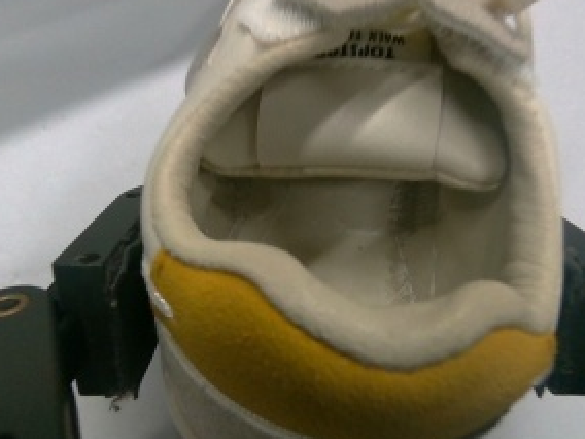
<question>camera to the surface at (565, 378) distance pls
Report lengths in centimetres. Number only.</question>
<answer>7.6</answer>
<question>Which is further off, the surface at (377, 386) or the surface at (443, 69)?</question>
<answer>surface at (443, 69)</answer>
<question>How far from the camera would you say the surface at (472, 110) is in centimetres? Number only.</question>
<answer>7.8</answer>
<question>Looking at this photo, is the surface at (139, 79) farther from the camera than the surface at (124, 306)?</question>
<answer>Yes.</answer>
<question>Camera distance of the surface at (38, 143) in centimetres? Number only.</question>
<answer>13.0</answer>
<question>Tell me how far it is between the surface at (377, 386) and the surface at (139, 79). Report lengths in centimetres. Number only.</question>
<answer>12.8</answer>
